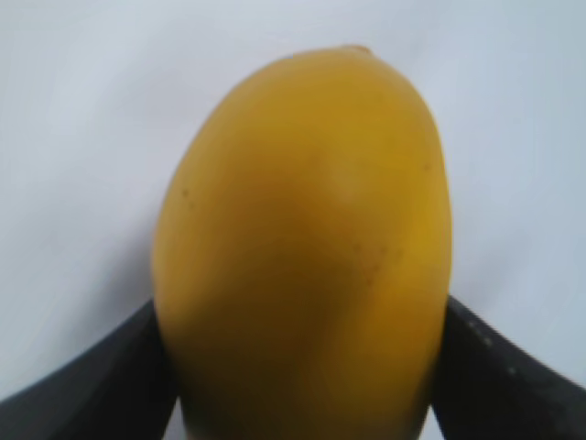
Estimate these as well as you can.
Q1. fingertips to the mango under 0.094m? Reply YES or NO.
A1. YES

